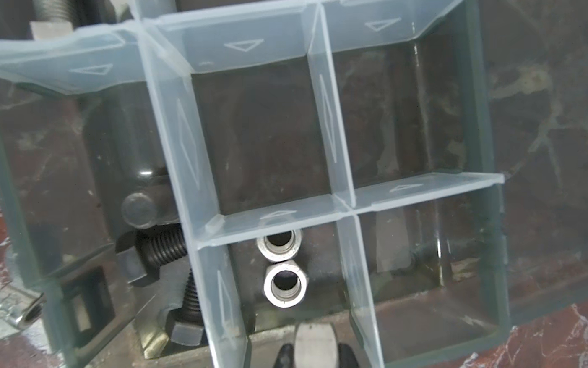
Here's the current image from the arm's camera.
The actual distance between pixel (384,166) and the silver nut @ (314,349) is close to 11 cm.
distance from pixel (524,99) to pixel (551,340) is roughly 16 cm
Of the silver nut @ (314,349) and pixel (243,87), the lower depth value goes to the silver nut @ (314,349).
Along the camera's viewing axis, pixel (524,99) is 17 cm out.
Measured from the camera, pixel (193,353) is 17 cm away.
